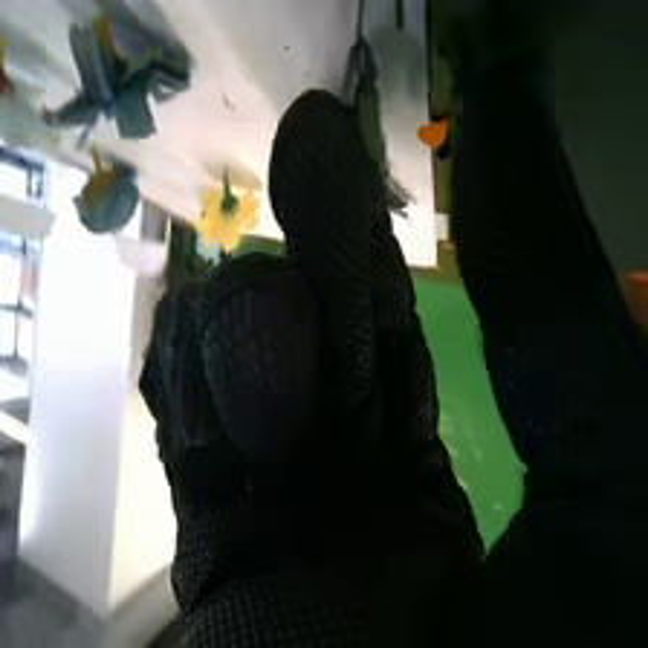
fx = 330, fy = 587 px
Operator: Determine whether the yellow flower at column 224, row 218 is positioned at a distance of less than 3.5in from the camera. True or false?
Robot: False
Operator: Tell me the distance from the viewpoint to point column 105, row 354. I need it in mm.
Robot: 2687mm
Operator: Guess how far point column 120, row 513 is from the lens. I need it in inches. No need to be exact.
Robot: 105in
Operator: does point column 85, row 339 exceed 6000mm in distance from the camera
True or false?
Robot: False
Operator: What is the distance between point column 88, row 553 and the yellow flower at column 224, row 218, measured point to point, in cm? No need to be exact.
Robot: 334cm
